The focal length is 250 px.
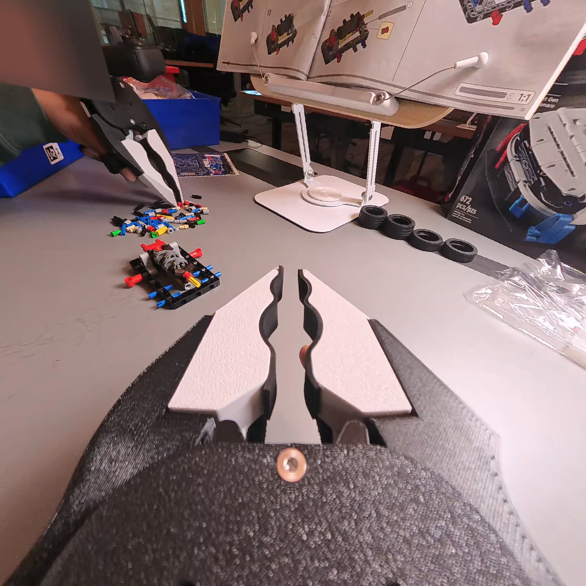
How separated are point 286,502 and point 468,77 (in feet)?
1.15

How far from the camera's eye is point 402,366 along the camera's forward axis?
0.248ft

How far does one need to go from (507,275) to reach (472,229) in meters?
0.13

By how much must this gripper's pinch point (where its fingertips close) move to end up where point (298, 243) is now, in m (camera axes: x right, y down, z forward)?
(0.007, -0.055, 0.192)

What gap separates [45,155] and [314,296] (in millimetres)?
594

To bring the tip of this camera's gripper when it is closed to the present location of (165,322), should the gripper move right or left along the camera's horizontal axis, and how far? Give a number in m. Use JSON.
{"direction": "left", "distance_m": 0.117}

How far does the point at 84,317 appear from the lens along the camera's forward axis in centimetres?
22.4

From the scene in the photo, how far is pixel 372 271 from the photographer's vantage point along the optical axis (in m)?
0.31

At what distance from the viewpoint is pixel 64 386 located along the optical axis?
7.02 inches

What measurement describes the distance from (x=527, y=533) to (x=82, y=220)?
0.53 m

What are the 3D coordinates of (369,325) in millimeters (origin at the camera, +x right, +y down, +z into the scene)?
(29, 12, 91)

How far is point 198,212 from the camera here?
0.38 m

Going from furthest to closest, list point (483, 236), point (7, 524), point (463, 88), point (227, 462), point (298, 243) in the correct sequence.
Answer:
point (483, 236)
point (298, 243)
point (463, 88)
point (7, 524)
point (227, 462)

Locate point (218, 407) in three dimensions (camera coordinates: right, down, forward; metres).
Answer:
(-0.019, 0.030, 0.064)

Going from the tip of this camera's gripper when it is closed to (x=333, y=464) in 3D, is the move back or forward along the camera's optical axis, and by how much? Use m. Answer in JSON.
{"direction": "back", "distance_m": 0.103}

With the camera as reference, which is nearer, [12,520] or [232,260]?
[12,520]

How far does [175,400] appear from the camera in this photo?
0.215ft

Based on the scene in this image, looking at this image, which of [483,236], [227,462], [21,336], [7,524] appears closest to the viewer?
[227,462]

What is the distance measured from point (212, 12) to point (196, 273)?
677.7 centimetres

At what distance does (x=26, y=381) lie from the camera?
17.9cm

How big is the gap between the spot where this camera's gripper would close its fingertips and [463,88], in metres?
0.26

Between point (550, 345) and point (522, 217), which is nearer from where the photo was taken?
point (550, 345)

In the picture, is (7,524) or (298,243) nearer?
(7,524)

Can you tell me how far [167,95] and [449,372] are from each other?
2.657 feet

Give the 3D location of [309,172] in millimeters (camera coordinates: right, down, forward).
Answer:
(33, -238, 488)

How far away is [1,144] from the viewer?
29.6 cm

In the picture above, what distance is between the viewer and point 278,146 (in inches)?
96.91
